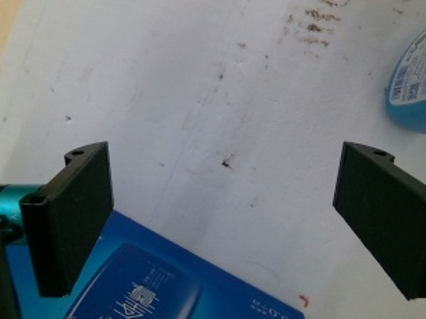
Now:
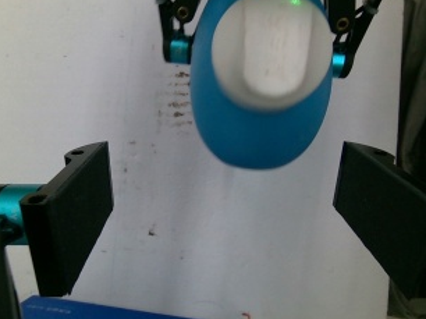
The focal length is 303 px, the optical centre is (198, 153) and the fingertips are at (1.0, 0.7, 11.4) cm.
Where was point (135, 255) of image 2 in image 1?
[197, 183]
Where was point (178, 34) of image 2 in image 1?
out of view
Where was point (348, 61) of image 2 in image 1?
out of view
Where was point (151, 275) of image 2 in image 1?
[207, 211]
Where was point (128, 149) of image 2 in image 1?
[234, 52]
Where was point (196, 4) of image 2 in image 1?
out of view
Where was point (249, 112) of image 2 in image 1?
out of view
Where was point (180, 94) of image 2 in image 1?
[326, 1]
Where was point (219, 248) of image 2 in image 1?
[302, 211]
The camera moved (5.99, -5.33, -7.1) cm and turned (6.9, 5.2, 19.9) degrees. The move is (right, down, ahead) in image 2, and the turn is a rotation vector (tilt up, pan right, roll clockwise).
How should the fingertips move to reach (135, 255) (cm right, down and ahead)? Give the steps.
Same point in image 1: (197, 183)
Lens distortion: small
With the camera's turn undone = (197, 183) rotated by (-6.9, -5.2, -19.9) degrees = (187, 223)
Disparity in x = 187 - 135 = 52 px
Pixels from centre = 187 - 198 = -11 px
Depth = (focal length · move right - pixels from centre · move ahead) / disparity = (303 · 5.99 - (-11) · (-7.1)) / 52 = (1814.97 - 78.1) / 52 = 1736.87 / 52 = 33.4 cm
Right of the camera = (x - centre x) · depth / focal length = (135 - 198) · 33.4 / 303 = -6.9 cm
Down from the camera = (y - centre y) · depth / focal length = (255 - 153) · 33.4 / 303 = 11.2 cm
From the fingertips = (right, down, depth) - fingertips = (-6.9, 11.2, 33.4) - (1.0, 0.7, 11.4) = (-7.9, 10.5, 22.0) cm
Would closing now pinch that exact spot? no
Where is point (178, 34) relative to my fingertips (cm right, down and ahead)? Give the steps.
Same point in image 1: out of view, so can't triangulate
Estimated depth ≈ 14.7 cm
Right of the camera = (x - centre x) · depth / focal length = (178 - 198) · 14.7 / 303 = -1.0 cm
Down from the camera = (y - centre y) · depth / focal length = (34 - 153) · 14.7 / 303 = -5.8 cm
From the fingertips = (right, down, depth) - fingertips = (-1.0, -5.8, 14.7) - (1.0, 0.7, 11.4) = (-2.0, -6.5, 3.3) cm
Would closing now pinch that exact spot? no
